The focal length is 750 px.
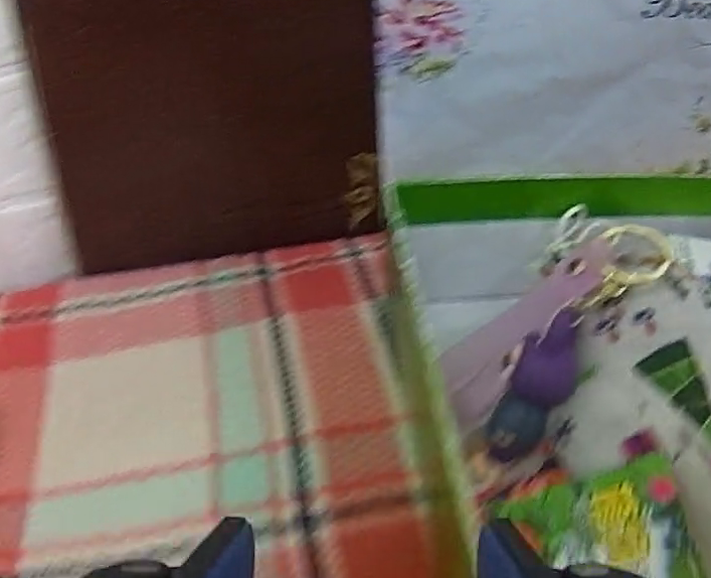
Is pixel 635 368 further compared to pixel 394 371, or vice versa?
pixel 394 371

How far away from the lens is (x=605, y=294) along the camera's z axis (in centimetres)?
26.3

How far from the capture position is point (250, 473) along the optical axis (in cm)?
27.9

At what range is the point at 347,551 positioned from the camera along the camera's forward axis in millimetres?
251

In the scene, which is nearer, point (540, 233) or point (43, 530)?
point (43, 530)

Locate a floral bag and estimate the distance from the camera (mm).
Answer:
[663,3], 370 mm

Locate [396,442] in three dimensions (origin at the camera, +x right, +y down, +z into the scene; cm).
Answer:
(1.6, 6.0, 29.0)

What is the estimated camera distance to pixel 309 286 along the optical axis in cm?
37.1

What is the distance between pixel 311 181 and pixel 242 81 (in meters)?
0.068

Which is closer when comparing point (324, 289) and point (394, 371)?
point (394, 371)

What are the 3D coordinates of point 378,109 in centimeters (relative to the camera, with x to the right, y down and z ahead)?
(1.2, -9.1, 37.4)

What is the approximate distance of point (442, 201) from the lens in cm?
31.7

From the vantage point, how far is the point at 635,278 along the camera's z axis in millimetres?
264

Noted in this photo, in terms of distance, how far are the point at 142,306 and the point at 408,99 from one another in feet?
0.554

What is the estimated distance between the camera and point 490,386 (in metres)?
0.265

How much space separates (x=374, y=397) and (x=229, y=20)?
18.3cm

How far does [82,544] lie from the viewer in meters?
0.253

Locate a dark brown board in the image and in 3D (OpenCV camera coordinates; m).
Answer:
(193,21), at (-0.074, -0.125, 0.327)

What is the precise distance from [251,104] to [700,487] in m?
0.264
